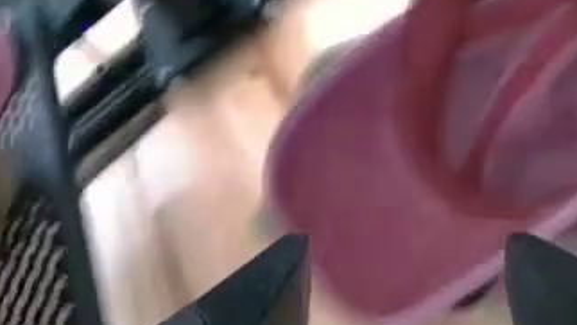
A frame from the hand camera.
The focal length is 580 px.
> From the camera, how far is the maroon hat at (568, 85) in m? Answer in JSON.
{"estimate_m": 0.26}
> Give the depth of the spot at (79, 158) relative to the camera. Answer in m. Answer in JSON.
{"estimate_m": 0.56}
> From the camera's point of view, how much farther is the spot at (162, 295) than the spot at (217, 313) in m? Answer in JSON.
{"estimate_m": 0.35}
